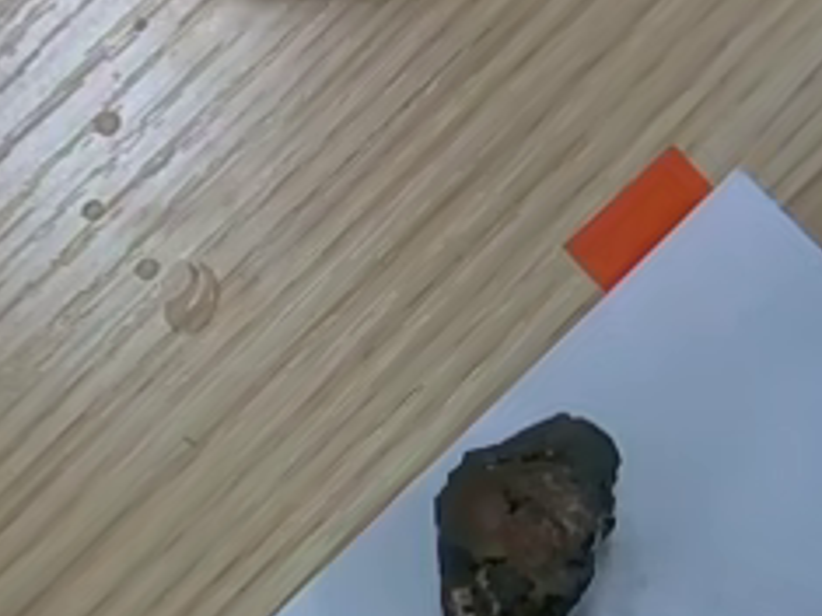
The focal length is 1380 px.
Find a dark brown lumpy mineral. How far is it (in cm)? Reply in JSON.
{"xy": [522, 533], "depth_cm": 14.0}
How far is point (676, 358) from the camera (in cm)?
16.4
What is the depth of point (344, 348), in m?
0.164
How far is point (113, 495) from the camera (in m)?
0.161
